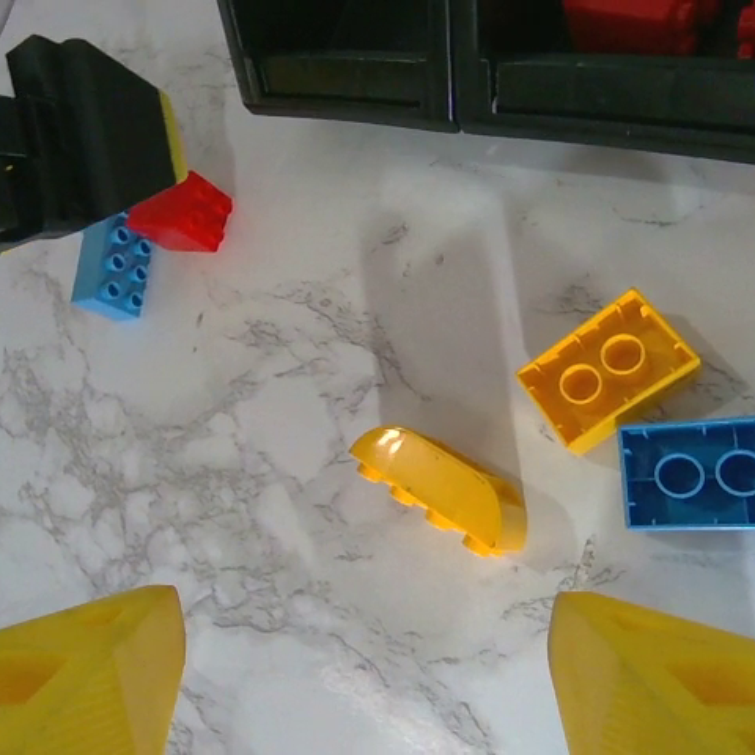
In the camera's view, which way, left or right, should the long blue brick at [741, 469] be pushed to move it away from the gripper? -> right
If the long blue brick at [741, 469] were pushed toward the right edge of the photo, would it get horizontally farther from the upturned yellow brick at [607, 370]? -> yes
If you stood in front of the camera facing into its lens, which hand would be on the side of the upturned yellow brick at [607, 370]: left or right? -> left
